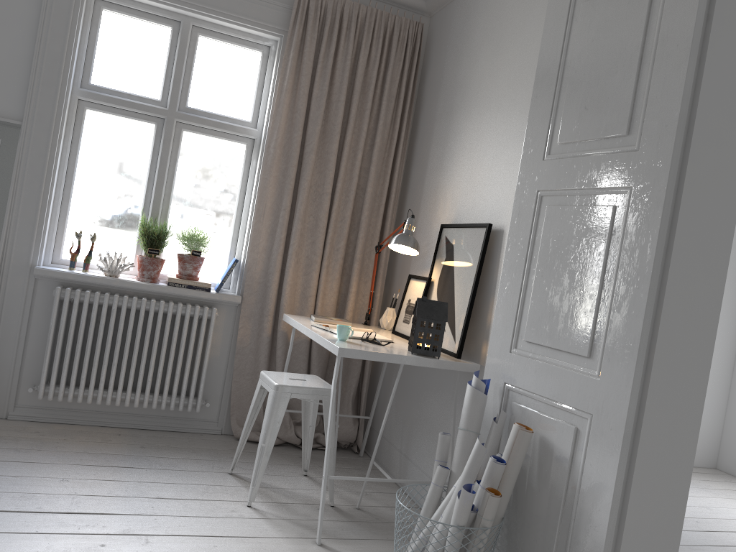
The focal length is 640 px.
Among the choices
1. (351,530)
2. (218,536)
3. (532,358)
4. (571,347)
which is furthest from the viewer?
(351,530)

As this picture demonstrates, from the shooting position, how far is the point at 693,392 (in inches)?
76.5

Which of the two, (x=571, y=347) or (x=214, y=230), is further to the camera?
(x=214, y=230)

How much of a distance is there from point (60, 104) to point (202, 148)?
30.2 inches

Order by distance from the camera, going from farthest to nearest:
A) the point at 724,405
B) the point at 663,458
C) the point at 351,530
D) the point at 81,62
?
1. the point at 724,405
2. the point at 81,62
3. the point at 351,530
4. the point at 663,458

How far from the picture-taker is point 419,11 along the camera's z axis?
13.1ft

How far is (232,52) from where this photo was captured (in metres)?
3.76

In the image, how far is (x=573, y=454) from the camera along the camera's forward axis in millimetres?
2035

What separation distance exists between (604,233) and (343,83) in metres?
2.15

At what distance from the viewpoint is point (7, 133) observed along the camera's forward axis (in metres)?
3.28

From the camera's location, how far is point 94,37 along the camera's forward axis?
11.5 feet

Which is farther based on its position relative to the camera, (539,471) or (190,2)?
(190,2)

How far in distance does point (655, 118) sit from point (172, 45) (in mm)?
2736

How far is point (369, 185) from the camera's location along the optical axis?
3794mm

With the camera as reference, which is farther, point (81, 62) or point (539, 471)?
point (81, 62)

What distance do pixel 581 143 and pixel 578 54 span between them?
0.33m

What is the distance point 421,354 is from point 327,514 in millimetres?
831

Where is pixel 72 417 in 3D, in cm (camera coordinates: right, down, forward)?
(-161, 78, 347)

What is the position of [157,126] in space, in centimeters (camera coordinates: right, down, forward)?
(-120, -84, 363)

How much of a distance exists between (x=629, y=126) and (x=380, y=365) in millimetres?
2263

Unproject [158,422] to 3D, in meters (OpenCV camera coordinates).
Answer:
(-1.19, 0.85, 3.62)

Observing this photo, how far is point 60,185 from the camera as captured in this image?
3462 mm

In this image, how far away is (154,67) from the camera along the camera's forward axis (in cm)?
363
